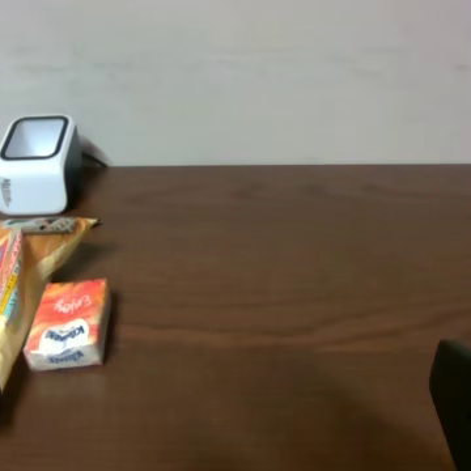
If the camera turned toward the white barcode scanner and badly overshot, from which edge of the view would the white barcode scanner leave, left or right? right
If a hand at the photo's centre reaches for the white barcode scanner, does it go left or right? left
